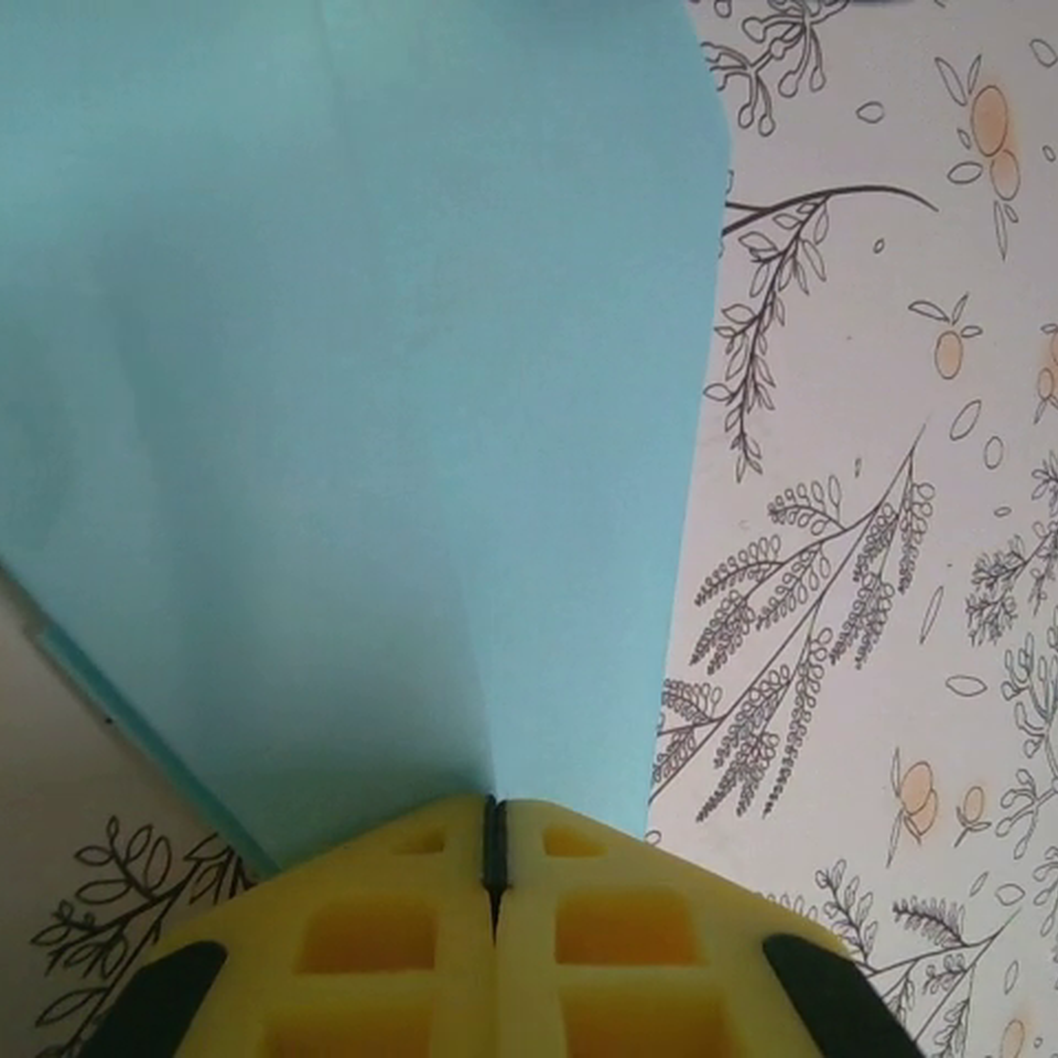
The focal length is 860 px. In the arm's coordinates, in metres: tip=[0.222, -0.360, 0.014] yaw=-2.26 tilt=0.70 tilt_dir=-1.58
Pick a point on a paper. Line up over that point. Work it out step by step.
Paper: at (314, 397)
Spot straight below the gripper: (478, 836)
Offset right in the image ~ -0.020 m
Offset up in the image ~ 0.047 m
Image right, in the arm's axes = (cos(yaw), sin(yaw)) = (cos(-2.26), sin(-2.26)) = (-0.636, -0.772)
Image up, in the arm's axes = (-sin(yaw), cos(yaw)) = (0.772, -0.636)
Move = offset right * image right + offset up * image up = -0.020 * (-0.636, -0.772) + 0.047 * (0.772, -0.636) = (0.049, -0.014) m
New position = tip + move = (0.222, -0.360) + (0.049, -0.014) = (0.271, -0.374) m
Distance to move = sqrt(0.049**2 + (-0.014)**2) = 0.051 m
Lined up already (within 0.02 m)? 0.051 >= 0.02, so no
